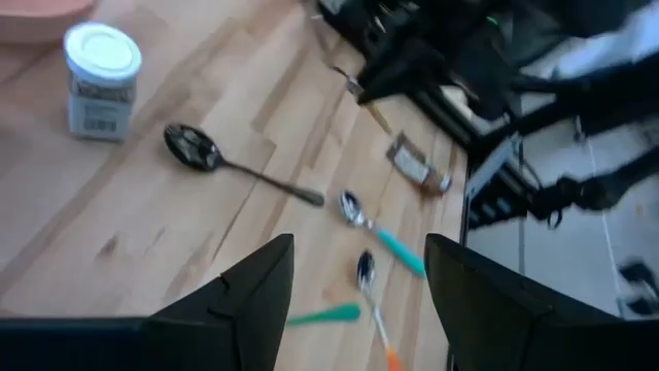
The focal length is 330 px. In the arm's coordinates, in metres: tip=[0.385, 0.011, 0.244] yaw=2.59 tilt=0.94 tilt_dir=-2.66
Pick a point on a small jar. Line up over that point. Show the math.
Small jar: at (101, 52)
Where the gripper would land: (182, 304)
Offset right in the image ≈ -0.104 m
Offset up in the image ≈ 0.153 m
Image right, in the arm's axes = (cos(yaw), sin(yaw)) = (cos(2.59), sin(2.59)) = (-0.852, 0.524)
Image up, in the arm's axes = (-sin(yaw), cos(yaw)) = (-0.524, -0.852)
Move = offset right × image right + offset up × image up = -0.104 × (-0.852, 0.524) + 0.153 × (-0.524, -0.852) = (0.008, -0.185) m
Goal = tip + move = (0.385, 0.011) + (0.008, -0.185) = (0.393, -0.174) m
Distance to move = √(0.008² + (-0.185)²) = 0.185 m
Lined up before the move (within 0.02 m)? 0.185 ≥ 0.02, so no
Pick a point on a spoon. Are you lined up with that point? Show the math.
Spoon: at (348, 202)
Where the gripper would land: (182, 304)
Offset right in the image ≈ 0.185 m
Offset up in the image ≈ 0.138 m
Image right, in the arm's axes = (cos(yaw), sin(yaw)) = (cos(2.59), sin(2.59)) = (-0.852, 0.524)
Image up, in the arm's axes = (-sin(yaw), cos(yaw)) = (-0.524, -0.852)
Move = offset right × image right + offset up × image up = 0.185 × (-0.852, 0.524) + 0.138 × (-0.524, -0.852) = (-0.230, -0.021) m
Goal = tip + move = (0.385, 0.011) + (-0.230, -0.021) = (0.155, -0.010) m
Distance to move = √((-0.230)² + (-0.021)²) = 0.231 m
Lined up (within 0.02 m)? 0.231 ≥ 0.02, so no
